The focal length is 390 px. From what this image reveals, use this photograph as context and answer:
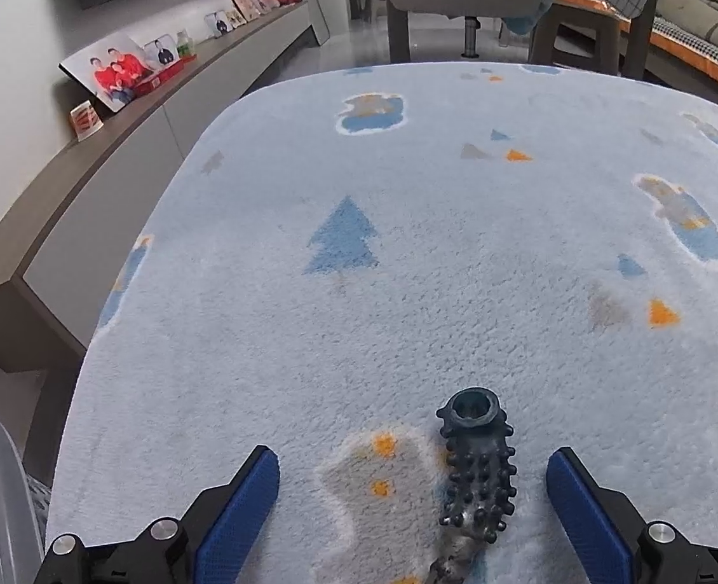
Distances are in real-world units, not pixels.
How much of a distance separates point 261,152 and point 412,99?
0.13 meters

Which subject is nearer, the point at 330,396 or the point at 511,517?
the point at 511,517

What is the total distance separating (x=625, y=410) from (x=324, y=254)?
143 millimetres

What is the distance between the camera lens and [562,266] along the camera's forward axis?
0.515 ft

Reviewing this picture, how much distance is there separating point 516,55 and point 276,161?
239.4cm

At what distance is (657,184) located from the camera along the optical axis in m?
0.20

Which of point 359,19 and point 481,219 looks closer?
point 481,219

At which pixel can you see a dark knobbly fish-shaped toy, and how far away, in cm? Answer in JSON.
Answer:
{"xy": [469, 500], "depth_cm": 9.1}

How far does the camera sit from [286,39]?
176.2 cm

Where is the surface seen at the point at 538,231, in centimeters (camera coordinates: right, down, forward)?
(8.6, -3.1, 17.4)

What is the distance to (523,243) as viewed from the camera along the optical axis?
169 millimetres

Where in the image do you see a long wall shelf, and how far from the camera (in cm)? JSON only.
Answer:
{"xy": [115, 175], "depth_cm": 60.6}

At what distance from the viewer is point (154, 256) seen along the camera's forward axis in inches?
8.14

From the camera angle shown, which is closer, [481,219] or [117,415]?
[117,415]

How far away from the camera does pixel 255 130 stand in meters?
0.30

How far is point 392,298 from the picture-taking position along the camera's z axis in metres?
0.16

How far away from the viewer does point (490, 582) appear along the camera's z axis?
8.3 centimetres

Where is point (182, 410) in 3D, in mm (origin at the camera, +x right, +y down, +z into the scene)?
(-71, 43, 137)

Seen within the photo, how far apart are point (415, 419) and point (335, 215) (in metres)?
0.12
